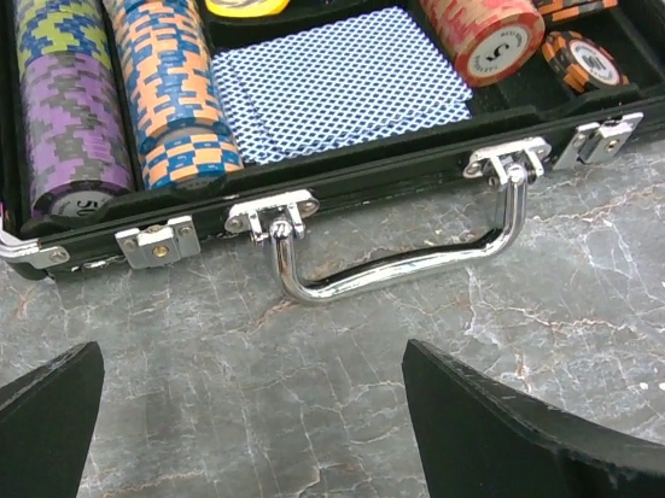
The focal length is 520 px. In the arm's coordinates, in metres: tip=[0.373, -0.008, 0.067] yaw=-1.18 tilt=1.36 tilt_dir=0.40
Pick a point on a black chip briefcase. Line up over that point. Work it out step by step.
Black chip briefcase: pixel (380, 163)
Where the gripper would land: (261, 405)
Gap right in the picture ≈ 0.047 m
Gap up in the picture ≈ 0.080 m
Picture right, in the arm's axes = (cos(yaw), sin(yaw)) = (cos(-1.18), sin(-1.18)) = (0.381, -0.925)
Picture up, in the arm's axes = (-sin(yaw), cos(yaw)) = (0.925, 0.381)
Move = gap right × picture right + gap up × picture up = 0.047 × (0.381, -0.925) + 0.080 × (0.925, 0.381) = (0.092, -0.013) m
New position = tip + move = (0.373, -0.008) + (0.092, -0.013) = (0.465, -0.021) m
Length of the move = √(0.092² + (-0.013)²) = 0.093 m
Lined up before moving (within 0.02 m)? 0.093 ≥ 0.02, so no
